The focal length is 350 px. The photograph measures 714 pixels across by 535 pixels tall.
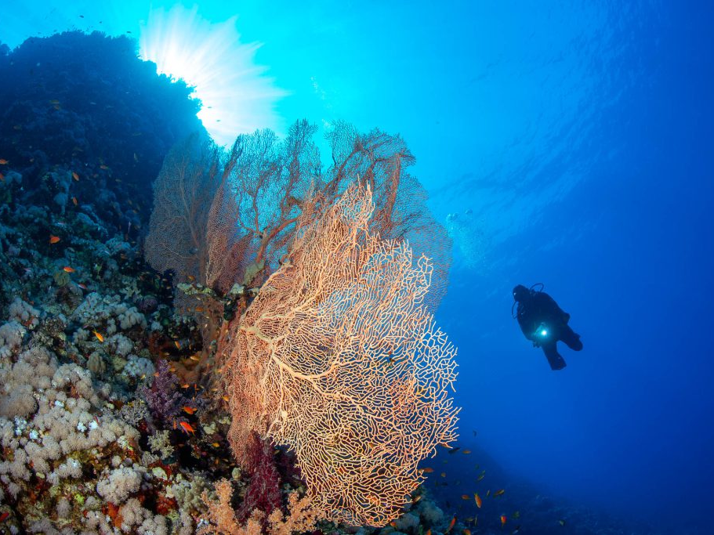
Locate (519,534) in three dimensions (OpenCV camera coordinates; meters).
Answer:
(6.34, 10.38, 13.40)

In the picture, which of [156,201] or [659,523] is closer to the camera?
[156,201]

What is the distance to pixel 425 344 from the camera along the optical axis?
368 cm

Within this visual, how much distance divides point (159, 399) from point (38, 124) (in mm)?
11391

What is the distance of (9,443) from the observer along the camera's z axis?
327 cm

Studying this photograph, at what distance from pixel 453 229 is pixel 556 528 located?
101 feet

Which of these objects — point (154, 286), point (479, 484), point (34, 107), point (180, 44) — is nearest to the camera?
point (154, 286)

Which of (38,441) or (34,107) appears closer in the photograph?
(38,441)

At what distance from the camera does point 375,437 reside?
3766 mm

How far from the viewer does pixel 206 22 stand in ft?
74.4

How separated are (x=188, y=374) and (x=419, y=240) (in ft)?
15.0

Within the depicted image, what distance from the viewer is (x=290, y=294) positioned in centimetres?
394

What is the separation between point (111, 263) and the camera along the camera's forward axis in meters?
6.65

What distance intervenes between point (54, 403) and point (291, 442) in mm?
2443

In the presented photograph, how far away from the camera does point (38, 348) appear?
3.95m

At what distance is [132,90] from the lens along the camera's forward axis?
14.3 meters

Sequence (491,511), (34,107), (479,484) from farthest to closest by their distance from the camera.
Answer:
(479,484) > (491,511) > (34,107)

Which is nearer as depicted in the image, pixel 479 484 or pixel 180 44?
pixel 479 484

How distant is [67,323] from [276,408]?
3.30m

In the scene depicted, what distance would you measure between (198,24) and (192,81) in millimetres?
4267

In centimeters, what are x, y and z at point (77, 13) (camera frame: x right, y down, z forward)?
(-2143, -1951, 2687)

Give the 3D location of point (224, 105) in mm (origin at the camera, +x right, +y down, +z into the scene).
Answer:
(-9661, -11911, 25555)

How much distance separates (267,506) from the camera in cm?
388
